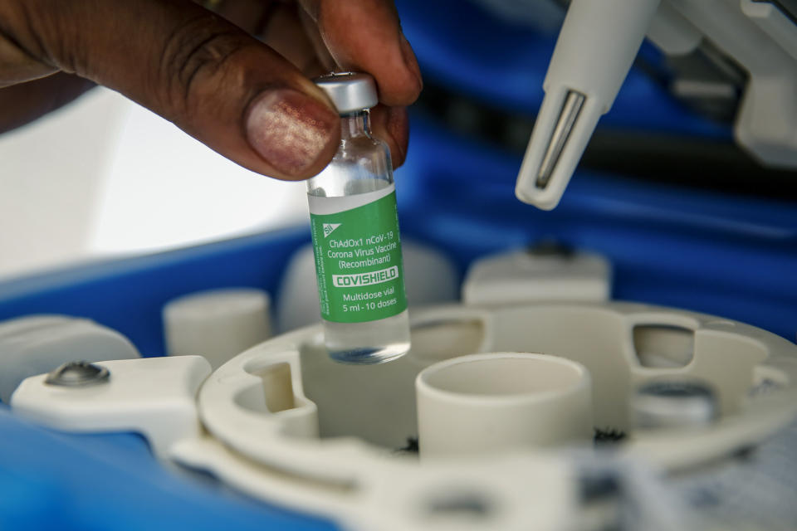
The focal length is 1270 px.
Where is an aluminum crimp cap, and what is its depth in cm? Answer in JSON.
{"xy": [349, 90], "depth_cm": 24.5}
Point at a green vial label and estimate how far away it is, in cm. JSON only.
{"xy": [358, 255], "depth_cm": 25.0}
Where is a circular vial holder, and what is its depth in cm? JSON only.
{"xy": [501, 404], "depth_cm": 21.9}
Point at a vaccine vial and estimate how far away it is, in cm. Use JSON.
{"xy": [357, 235], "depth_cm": 24.9}
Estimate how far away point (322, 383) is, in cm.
28.2
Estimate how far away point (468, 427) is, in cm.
22.2
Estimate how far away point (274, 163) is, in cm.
24.4
